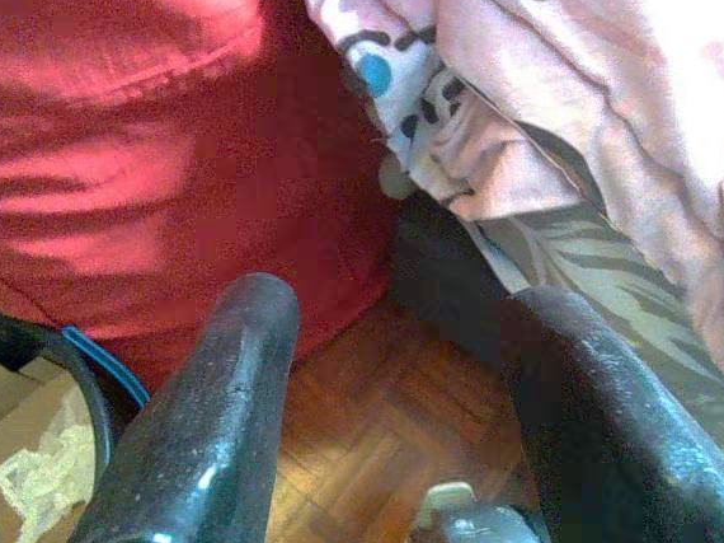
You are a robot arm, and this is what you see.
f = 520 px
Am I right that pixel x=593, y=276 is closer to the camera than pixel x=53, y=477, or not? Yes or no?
Yes.
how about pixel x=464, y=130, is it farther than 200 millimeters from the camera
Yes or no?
Yes.
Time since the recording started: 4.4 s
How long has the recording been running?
The recording has been running for 4.4 seconds.
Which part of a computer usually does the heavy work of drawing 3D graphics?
The graphics card (GPU)
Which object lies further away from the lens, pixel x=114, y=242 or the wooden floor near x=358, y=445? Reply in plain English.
Of pixel x=114, y=242 and the wooden floor near x=358, y=445, the more remote from the camera is the wooden floor near x=358, y=445.
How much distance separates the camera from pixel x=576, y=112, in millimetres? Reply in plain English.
The camera sees pixel x=576, y=112 at a depth of 302 millimeters.
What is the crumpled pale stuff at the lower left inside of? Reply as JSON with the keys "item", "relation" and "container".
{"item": "crumpled pale material", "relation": "in", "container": "dark-rimmed bin or basket"}
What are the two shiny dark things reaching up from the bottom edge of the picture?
The gripper's fingers
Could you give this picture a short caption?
Gripper fingers above a cluttered bedroom floor
